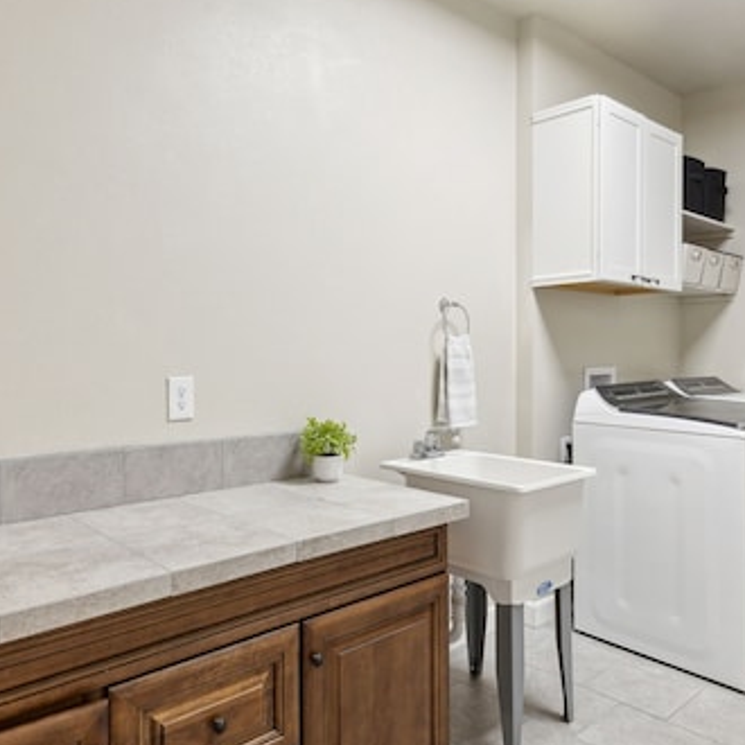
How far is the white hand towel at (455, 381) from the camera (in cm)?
258.0
